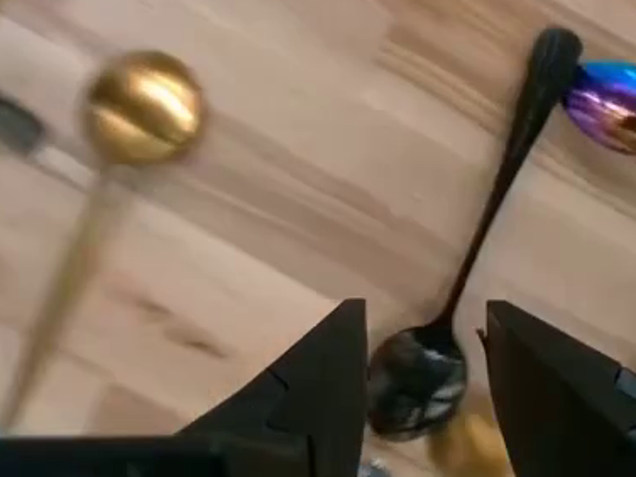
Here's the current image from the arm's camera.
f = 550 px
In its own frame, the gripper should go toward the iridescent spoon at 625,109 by 88 mm to the right and 21 mm up.
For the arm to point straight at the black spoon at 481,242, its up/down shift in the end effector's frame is 39 mm down.
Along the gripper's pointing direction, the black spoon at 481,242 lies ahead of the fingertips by 132 mm.
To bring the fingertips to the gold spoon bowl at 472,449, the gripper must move 31 mm to the right, 130 mm down and 103 mm forward.
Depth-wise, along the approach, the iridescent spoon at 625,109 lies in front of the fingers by 129 mm.
